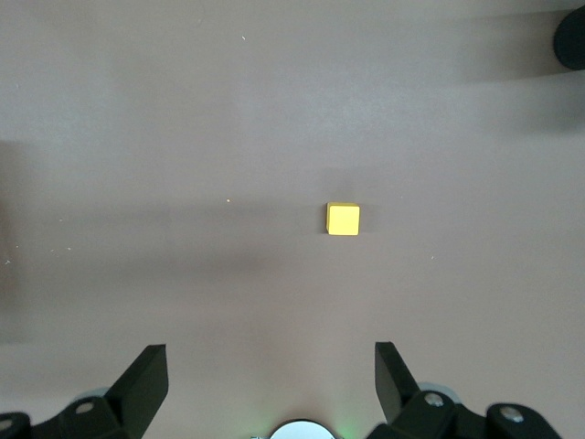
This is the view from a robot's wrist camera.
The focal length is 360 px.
What's the horizontal offset of the yellow block seen at (342, 214) from the tool tip in this view? Answer: 9.5cm to the right, more or less.
find the forward offset of the yellow block seen at (342, 214) from the fingertips along the approach axis Answer: 43.5cm from the fingertips.
What's the gripper-frame vertical offset between the gripper's line and the yellow block seen at (342, 214)? Answer: 2.0cm up relative to the gripper axis.
